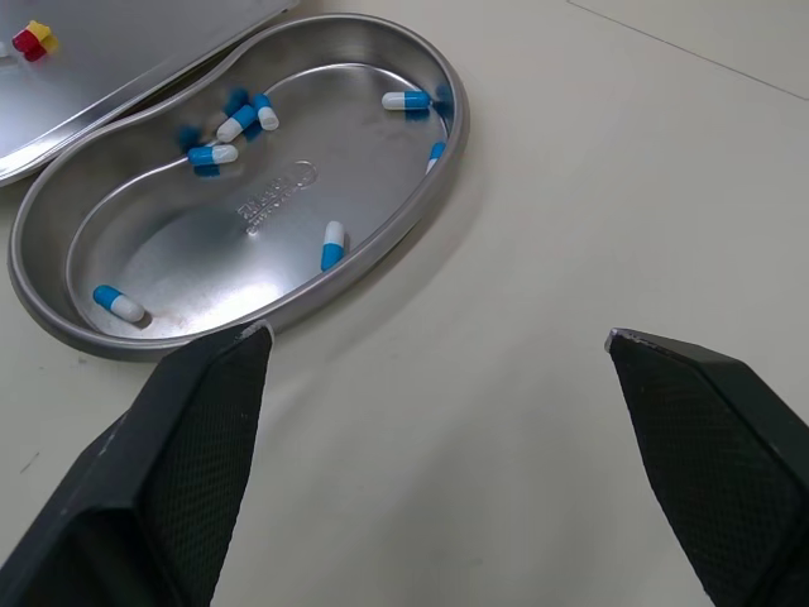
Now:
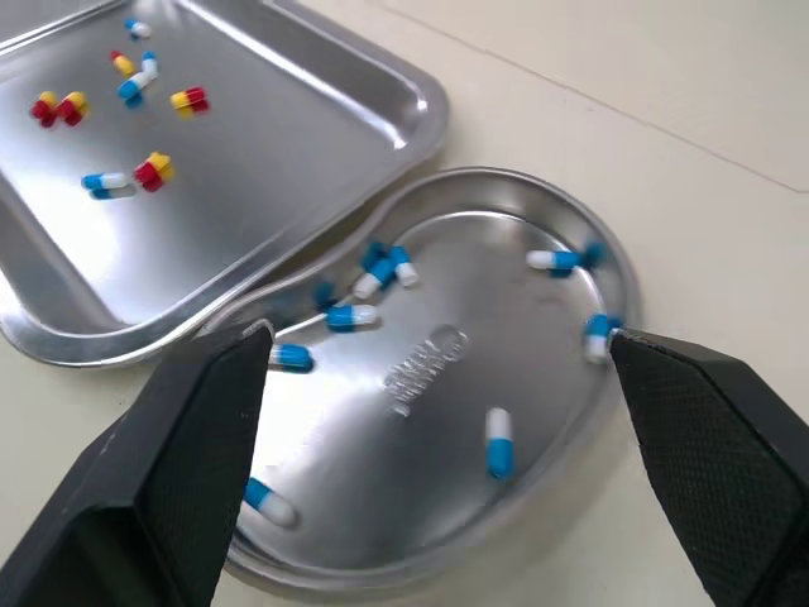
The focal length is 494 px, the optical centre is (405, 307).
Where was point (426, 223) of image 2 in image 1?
[292, 75]
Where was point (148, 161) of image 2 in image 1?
[27, 29]
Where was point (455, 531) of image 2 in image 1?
[281, 316]
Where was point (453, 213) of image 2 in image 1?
[319, 66]
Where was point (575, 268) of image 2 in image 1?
[424, 108]
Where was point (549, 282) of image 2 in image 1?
[399, 121]
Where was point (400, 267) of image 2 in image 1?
[261, 111]
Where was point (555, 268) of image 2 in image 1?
[406, 108]
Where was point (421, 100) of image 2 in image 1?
out of view
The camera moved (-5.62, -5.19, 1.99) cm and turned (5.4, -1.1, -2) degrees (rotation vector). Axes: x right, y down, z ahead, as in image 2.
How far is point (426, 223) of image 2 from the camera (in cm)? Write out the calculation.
In image 1: (292, 75)
Lens distortion: small
Without the rotation = (292, 75) rotated by (-5.4, 1.1, 2) degrees = (313, 127)
Shift in x = 313 - 426 = -113 px
Pixels from centre = 313 - 405 = -92 px
Depth = (focal length * move right - pixels from centre * move ahead) / shift = (494 * (-5.62) - (-92) * 1.99) / (-113) = (-2776.28 - (-183.08)) / (-113) = -2593.2 / (-113) = 22.9 cm
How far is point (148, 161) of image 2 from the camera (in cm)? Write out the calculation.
In image 1: (27, 29)
Lens distortion: small
Without the rotation = (27, 29) rotated by (-5.4, 1.1, 2) degrees = (68, 79)
Shift in y = 79 - 161 = -82 px
Pixels from centre = 79 - 307 = -228 px
Depth = (focal length * move down - pixels from centre * move ahead) / shift = (494 * (-5.19) - (-228) * 1.99) / (-82) = (-2563.86 - (-453.72)) / (-82) = -2110.14 / (-82) = 25.7 cm
